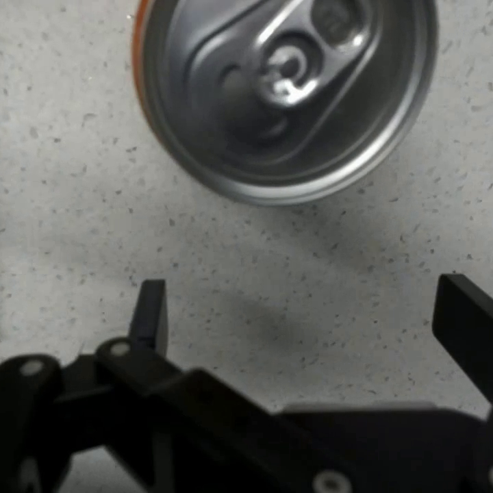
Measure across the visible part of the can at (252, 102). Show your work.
Real size ≈ 5.5 cm
Edge pixels: (140, 102), (422, 102)
Size in the image = 422 − 140 = 282 px
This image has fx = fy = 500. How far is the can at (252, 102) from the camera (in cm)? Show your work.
Distance from the camera = focal length × real size / size in the image = 500 × 5.5 / 282 = 9.8 cm
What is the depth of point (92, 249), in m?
0.219
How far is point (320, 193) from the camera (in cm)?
10.5
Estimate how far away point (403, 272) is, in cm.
23.9
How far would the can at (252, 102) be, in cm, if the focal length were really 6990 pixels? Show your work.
Distance from the camera = focal length × real size / size in the image = 6990 × 5.5 / 282 = 136.3 cm
